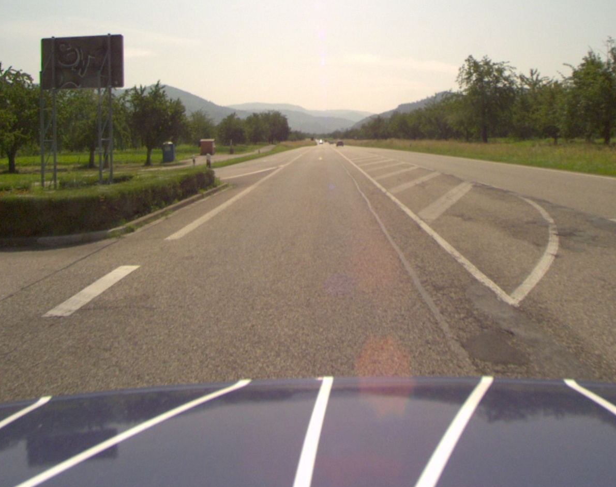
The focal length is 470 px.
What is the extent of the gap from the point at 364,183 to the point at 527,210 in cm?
759

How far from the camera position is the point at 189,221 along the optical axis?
10273mm

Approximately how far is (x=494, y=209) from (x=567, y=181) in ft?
21.9

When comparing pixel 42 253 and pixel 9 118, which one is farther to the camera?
pixel 9 118

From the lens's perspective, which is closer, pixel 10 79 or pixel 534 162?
pixel 534 162

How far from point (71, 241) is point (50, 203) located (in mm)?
972

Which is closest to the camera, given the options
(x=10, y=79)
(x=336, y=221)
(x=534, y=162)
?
(x=336, y=221)

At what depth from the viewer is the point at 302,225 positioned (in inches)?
366

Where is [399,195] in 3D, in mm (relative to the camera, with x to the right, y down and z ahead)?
(2615, -1383, 13296)

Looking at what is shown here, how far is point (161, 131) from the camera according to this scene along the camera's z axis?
44937 mm

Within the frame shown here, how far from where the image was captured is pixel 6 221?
7.82 metres

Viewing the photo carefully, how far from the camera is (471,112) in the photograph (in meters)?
51.2

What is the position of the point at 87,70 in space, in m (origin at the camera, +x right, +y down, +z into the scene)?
(-5.45, -4.25, 11.29)

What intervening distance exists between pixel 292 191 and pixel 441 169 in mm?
9956

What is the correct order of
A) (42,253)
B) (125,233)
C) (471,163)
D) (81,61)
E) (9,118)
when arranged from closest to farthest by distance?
(42,253)
(125,233)
(81,61)
(471,163)
(9,118)

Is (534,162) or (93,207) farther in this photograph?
(534,162)

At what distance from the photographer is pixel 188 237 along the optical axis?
343 inches

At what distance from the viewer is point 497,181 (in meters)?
15.7

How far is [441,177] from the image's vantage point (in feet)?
59.8

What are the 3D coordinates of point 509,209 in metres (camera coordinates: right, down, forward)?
(4.39, -0.73, 10.09)

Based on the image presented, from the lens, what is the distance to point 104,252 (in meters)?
7.84

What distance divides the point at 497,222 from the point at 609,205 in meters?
3.23

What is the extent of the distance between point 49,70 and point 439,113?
67.5m
